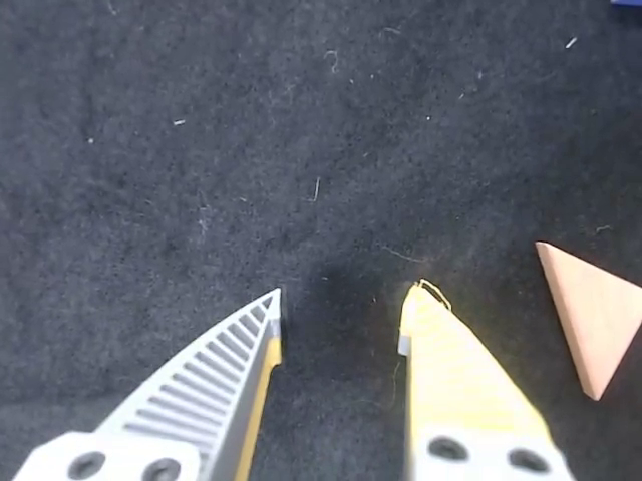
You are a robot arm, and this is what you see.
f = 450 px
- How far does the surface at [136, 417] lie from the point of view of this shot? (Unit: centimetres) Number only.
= 8.2
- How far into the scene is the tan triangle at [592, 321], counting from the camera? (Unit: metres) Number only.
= 0.130
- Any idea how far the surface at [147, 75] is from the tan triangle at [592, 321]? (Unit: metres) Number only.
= 0.150
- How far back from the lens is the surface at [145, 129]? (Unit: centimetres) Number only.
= 14.0
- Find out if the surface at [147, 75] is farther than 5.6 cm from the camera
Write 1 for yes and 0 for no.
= 1
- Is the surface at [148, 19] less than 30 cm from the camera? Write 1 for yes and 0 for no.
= 1
